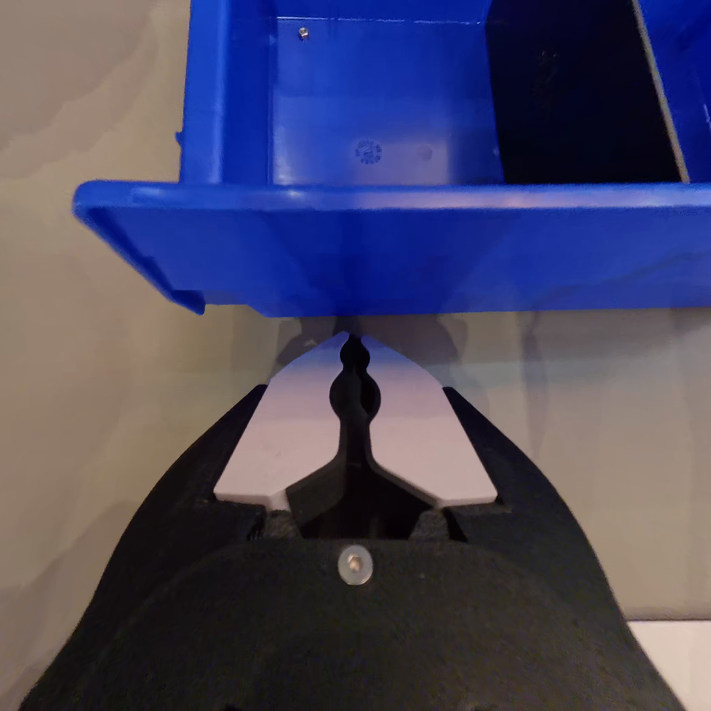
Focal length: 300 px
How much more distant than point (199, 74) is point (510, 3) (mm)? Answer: 44 mm
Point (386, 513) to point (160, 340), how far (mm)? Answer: 134 mm
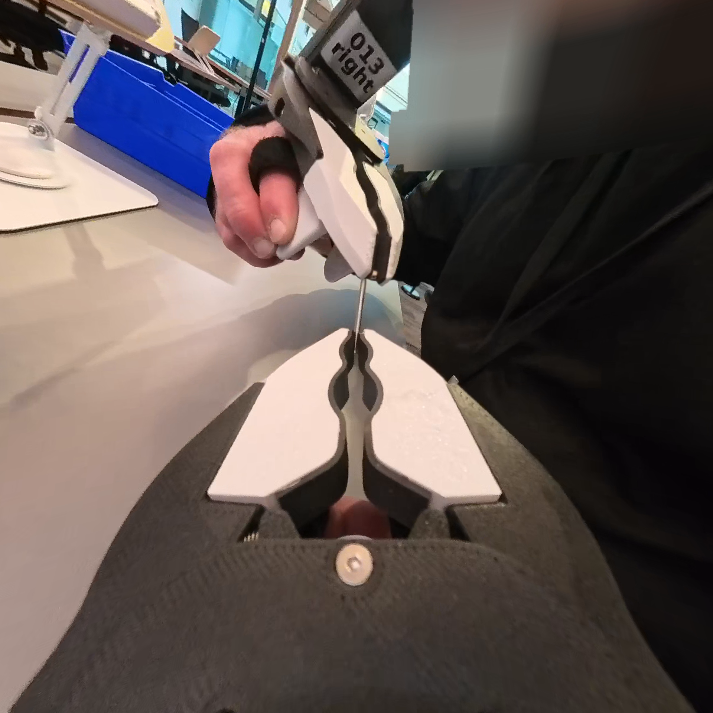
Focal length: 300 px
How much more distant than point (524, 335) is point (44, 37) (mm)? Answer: 1623 mm
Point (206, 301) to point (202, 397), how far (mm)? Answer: 124 mm
